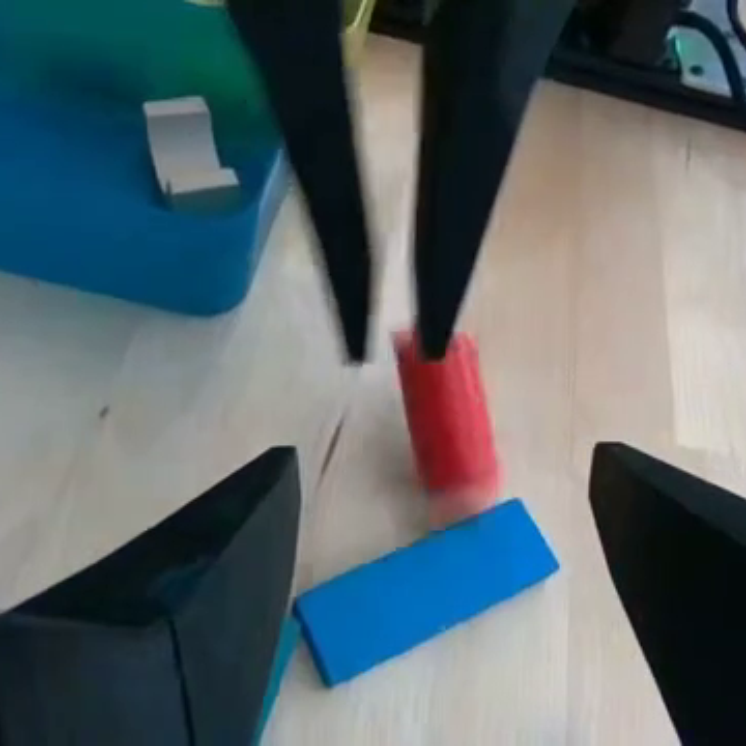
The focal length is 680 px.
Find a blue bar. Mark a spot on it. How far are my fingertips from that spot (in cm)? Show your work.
Where the fingertips would meet: pixel (442, 489), depth ≈ 10.9 cm
Blue bar: pixel (427, 591), depth ≈ 22.8 cm
Ahead = object depth - fingertip depth = 22.8 - 10.9 = 11.9 cm
Right of the fingertips ≈ 0.7 cm
Down from the fingertips ≈ 5.5 cm
Distance = √(ahead² + right² + down²) = √(11.9² + 0.7² + 5.5²) = 13.1 cm
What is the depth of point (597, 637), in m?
0.242
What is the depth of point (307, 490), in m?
0.254
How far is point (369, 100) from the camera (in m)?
0.393
